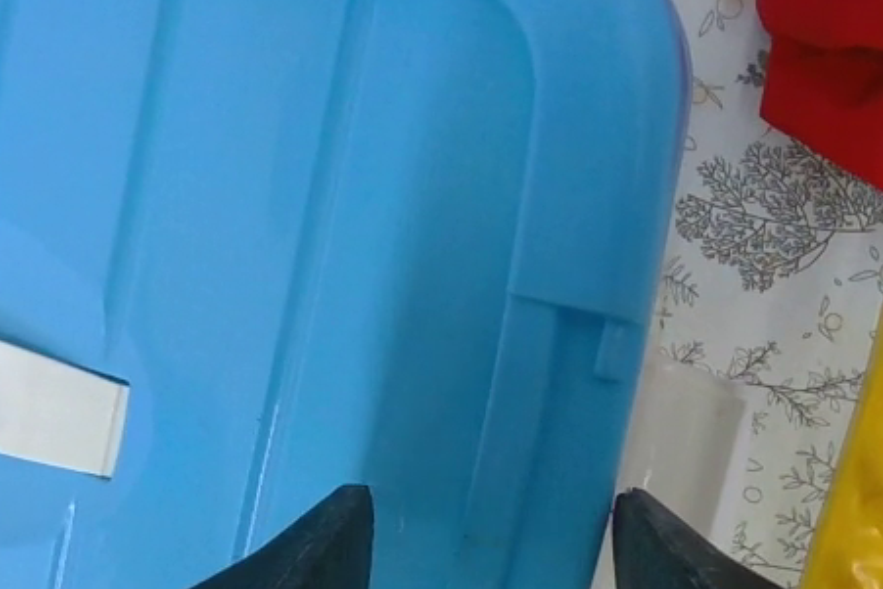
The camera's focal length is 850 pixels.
- If the next step is backing off from the blue lid at (253, 161), which way, left or right in the camera image, should the gripper head?
= right
- Say someone nudges the blue lid at (253, 161) straight away from the middle of the picture. Would it slide right or left?
= left
